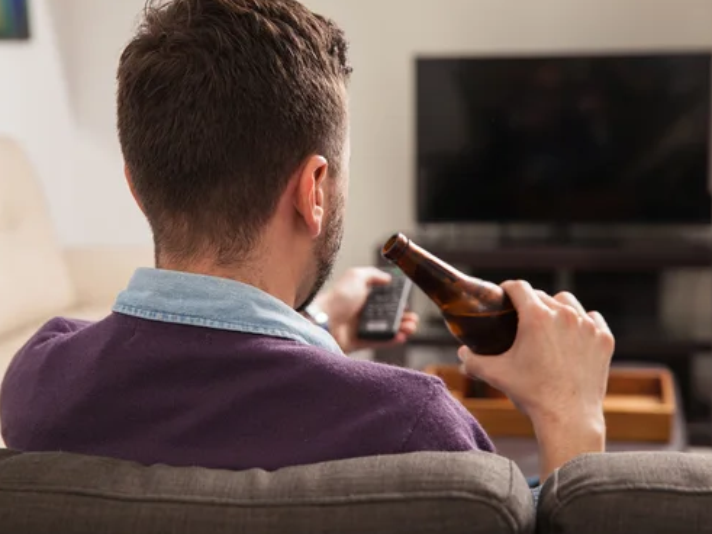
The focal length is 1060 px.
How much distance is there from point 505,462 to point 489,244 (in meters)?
2.94

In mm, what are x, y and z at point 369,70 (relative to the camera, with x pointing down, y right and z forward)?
(-750, 50, 4049)

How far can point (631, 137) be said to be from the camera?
3615 mm

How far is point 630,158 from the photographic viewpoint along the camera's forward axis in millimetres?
3627

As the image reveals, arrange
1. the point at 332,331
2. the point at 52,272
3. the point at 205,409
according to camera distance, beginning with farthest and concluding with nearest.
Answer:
the point at 52,272, the point at 332,331, the point at 205,409

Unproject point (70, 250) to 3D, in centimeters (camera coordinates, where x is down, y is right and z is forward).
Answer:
(-5, -94, 351)

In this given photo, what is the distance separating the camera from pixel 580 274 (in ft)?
12.4

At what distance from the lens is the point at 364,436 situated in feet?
2.80

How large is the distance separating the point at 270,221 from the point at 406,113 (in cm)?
312

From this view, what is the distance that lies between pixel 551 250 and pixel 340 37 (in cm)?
256

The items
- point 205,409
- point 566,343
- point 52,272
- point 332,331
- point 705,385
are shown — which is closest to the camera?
point 205,409

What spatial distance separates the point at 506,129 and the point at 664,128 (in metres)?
0.54

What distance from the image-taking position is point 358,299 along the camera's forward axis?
5.61 feet

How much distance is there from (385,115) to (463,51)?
0.38 m

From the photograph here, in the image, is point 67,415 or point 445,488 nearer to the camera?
point 445,488

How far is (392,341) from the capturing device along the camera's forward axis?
62.9 inches

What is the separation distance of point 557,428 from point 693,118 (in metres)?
2.72

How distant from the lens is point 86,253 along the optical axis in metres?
3.45

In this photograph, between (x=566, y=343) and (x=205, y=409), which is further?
(x=566, y=343)

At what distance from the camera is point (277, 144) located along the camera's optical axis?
98 centimetres

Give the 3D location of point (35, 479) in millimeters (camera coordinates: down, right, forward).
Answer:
(156, -235, 784)

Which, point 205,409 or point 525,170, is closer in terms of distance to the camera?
point 205,409

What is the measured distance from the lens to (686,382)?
3602 millimetres
